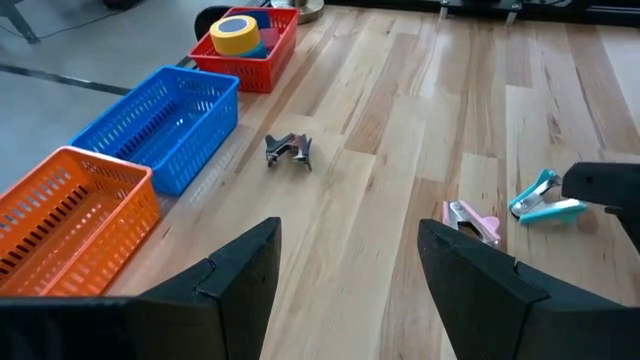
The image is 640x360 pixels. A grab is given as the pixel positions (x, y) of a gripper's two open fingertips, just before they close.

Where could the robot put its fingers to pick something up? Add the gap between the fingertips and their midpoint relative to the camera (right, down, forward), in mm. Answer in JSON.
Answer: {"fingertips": [[258, 159], [322, 147]], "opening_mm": 71, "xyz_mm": [-35, -33, 357]}

